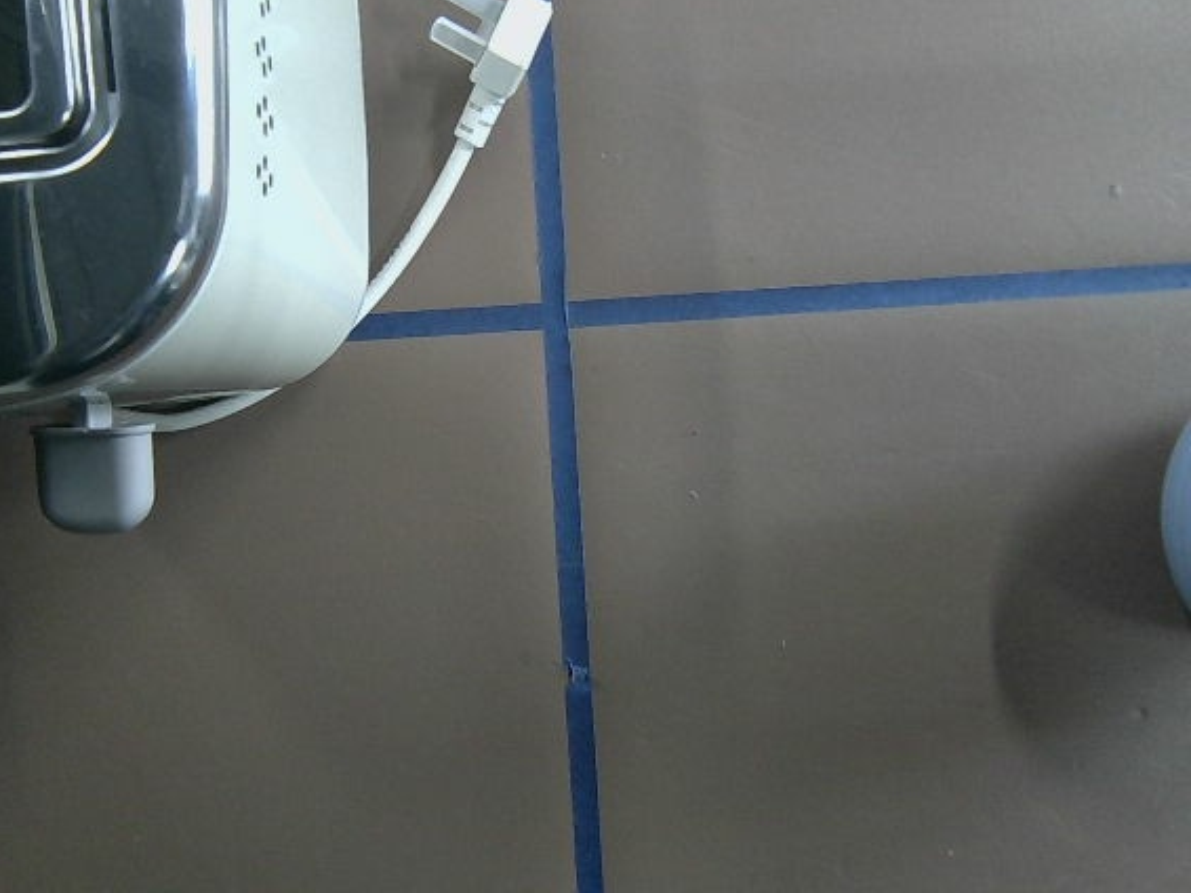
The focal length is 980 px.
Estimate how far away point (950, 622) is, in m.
0.362
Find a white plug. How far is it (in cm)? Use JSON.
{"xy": [501, 45], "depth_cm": 33.2}
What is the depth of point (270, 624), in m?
0.369
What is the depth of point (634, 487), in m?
0.365
